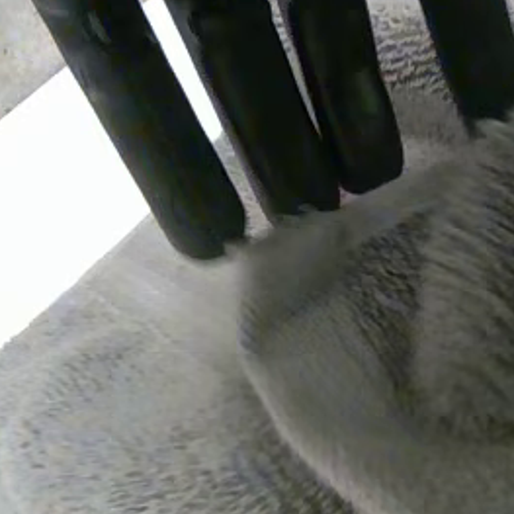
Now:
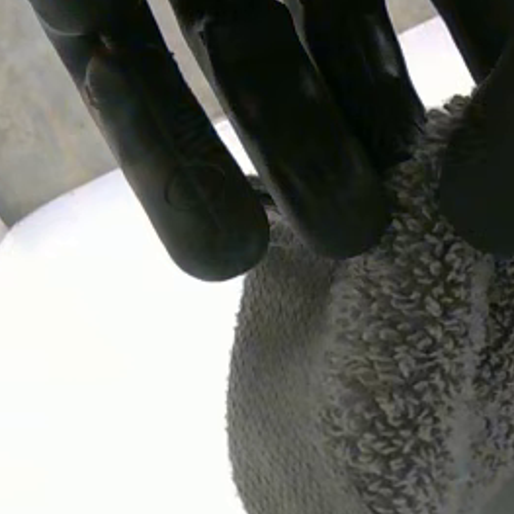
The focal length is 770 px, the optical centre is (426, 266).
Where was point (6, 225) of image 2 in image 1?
out of view
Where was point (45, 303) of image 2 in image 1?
out of view
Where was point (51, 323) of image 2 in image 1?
out of view
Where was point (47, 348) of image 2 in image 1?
out of view
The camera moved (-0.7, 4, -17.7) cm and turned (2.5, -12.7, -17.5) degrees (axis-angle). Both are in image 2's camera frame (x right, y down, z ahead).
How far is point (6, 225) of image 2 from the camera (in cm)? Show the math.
Match in image 1: out of view, so can't triangulate
Estimated depth ≈ 75.5 cm
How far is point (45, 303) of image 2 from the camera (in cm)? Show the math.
Match in image 1: out of view, so can't triangulate
Estimated depth ≈ 53.6 cm
